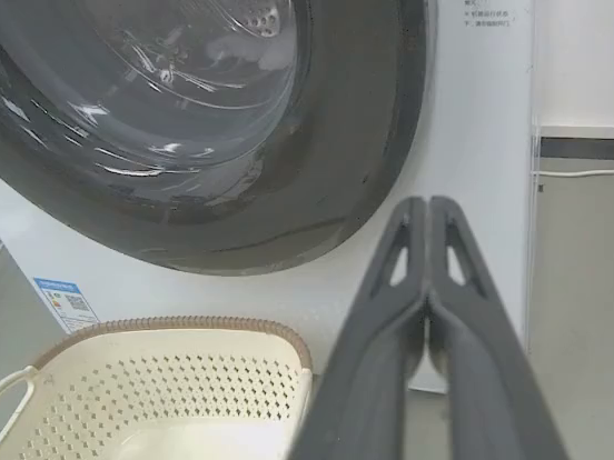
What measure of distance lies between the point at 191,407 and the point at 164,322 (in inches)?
4.86

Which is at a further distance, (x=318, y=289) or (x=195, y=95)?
(x=318, y=289)

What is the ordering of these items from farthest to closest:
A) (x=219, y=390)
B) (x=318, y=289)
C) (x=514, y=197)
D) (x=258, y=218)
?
(x=219, y=390) > (x=318, y=289) > (x=258, y=218) > (x=514, y=197)

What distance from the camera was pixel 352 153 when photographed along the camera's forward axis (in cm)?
38.2

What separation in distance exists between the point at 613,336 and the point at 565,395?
112 millimetres

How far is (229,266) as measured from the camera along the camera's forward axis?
1.685ft

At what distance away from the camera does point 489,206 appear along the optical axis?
1.373 ft

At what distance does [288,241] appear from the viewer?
18.31 inches

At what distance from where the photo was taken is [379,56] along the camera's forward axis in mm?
324

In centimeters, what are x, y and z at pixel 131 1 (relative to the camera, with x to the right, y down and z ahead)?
(-14.8, -19.5, 48.0)

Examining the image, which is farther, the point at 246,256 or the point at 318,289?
the point at 318,289

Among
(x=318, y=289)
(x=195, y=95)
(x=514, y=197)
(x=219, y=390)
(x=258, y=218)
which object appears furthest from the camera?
(x=219, y=390)

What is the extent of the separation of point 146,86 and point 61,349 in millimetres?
293

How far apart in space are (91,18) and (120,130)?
0.339ft

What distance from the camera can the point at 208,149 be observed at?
518mm

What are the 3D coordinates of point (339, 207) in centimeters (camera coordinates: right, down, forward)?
(2.4, -1.7, 41.7)

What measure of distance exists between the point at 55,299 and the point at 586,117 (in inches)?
33.49

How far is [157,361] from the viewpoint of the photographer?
0.65 meters

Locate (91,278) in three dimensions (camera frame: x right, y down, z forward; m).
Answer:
(-0.248, 0.055, 0.700)

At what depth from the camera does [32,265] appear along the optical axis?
0.73 meters

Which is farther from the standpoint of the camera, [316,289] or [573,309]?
[573,309]

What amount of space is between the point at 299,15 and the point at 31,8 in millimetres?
303

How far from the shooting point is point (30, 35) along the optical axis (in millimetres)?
527
